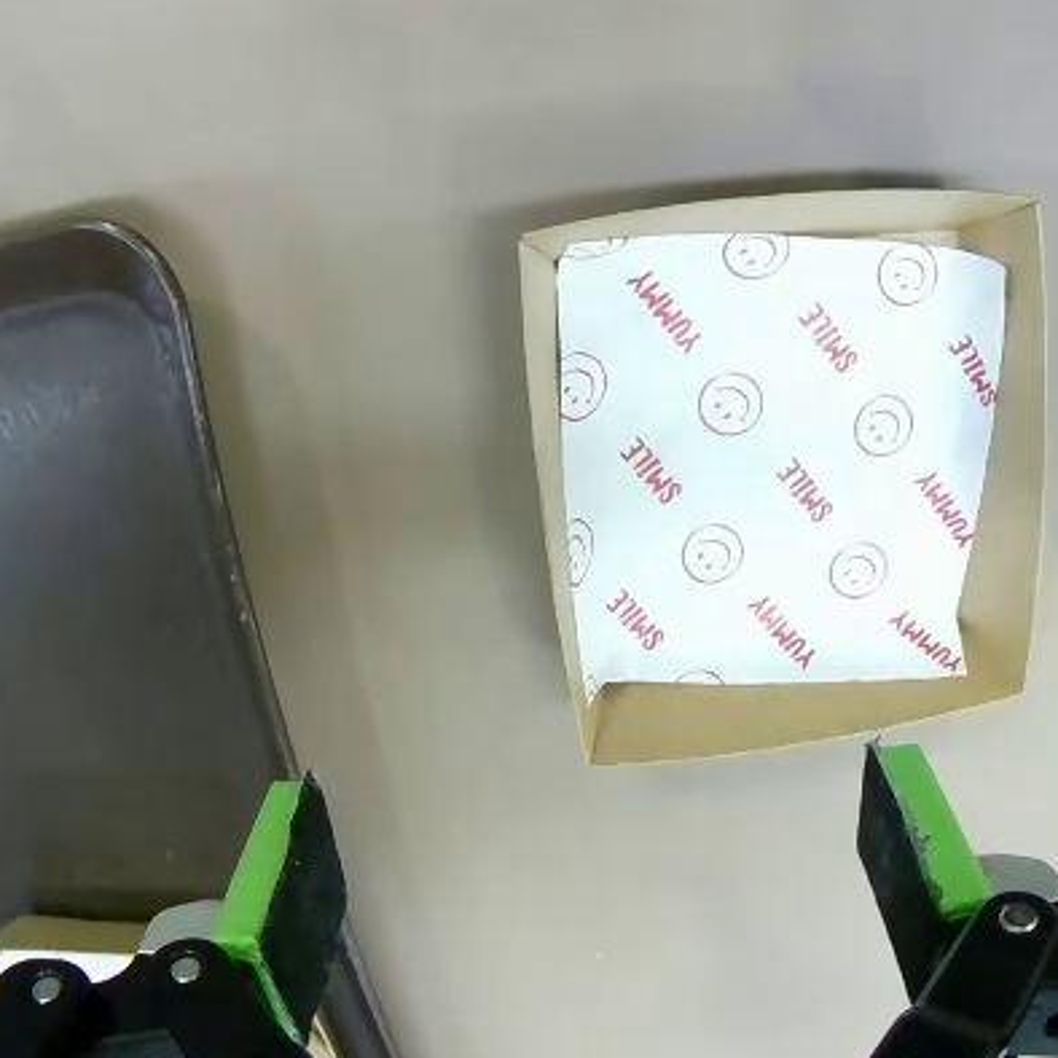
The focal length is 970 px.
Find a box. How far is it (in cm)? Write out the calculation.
Location: (637, 720)
Endpoints: (541, 495), (1043, 445)
Apparent span = √((1043 − 541)² + (495 − 445)²) = 504 px
Actual span ≈ 13.7 cm
Distance from the camera = focal length × actual span ÷ apparent span = 970 × 13.7 ÷ 504 = 26.4 cm
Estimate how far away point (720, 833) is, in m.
0.306
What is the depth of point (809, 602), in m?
0.281
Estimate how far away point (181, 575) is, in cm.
26.1
